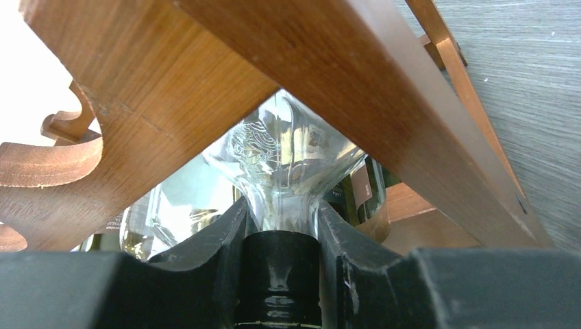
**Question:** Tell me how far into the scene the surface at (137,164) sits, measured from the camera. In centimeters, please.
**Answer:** In camera coordinates, the surface at (137,164) has a depth of 7.2 cm.

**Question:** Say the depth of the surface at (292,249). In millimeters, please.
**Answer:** The surface at (292,249) has a depth from the camera of 108 mm.

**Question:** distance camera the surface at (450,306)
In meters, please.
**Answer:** The surface at (450,306) sits 0.032 m from the camera.

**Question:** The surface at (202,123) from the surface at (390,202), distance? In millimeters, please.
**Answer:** The Euclidean distance from the surface at (202,123) to the surface at (390,202) measures 79 mm.

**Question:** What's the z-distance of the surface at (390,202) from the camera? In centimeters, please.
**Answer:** The surface at (390,202) lies at roughly 11.1 cm from the camera.

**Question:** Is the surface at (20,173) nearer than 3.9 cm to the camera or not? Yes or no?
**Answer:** no

